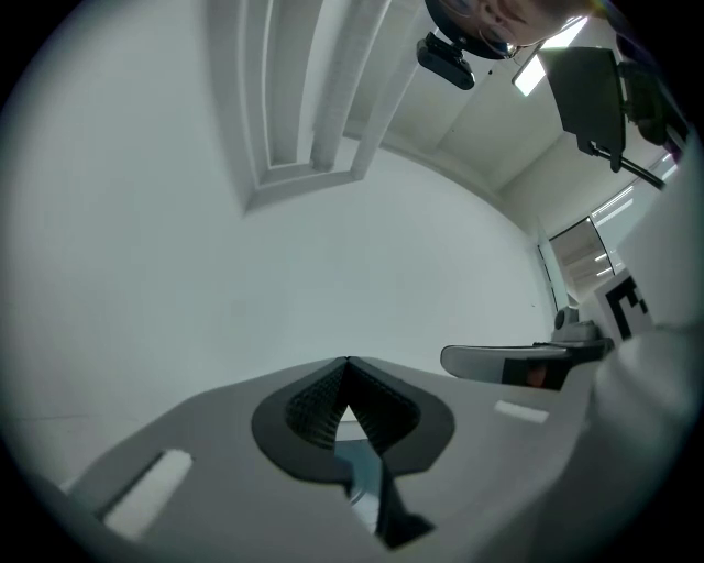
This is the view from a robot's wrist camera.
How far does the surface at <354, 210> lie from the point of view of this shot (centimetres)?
77.3
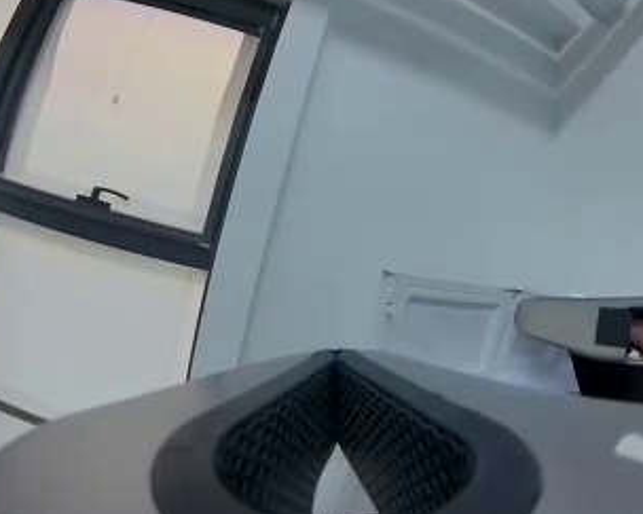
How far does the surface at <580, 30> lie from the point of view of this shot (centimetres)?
80.4
